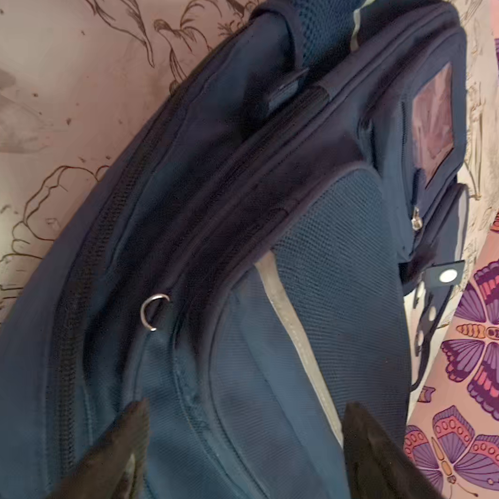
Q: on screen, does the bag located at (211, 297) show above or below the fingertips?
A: The bag located at (211, 297) appears above the fingertips in the 2D image.
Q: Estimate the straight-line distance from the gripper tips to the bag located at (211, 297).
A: My estimate: 42 millimetres.
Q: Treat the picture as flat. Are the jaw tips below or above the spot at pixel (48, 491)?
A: The jaw tips appear above the spot at pixel (48, 491) in the picture.
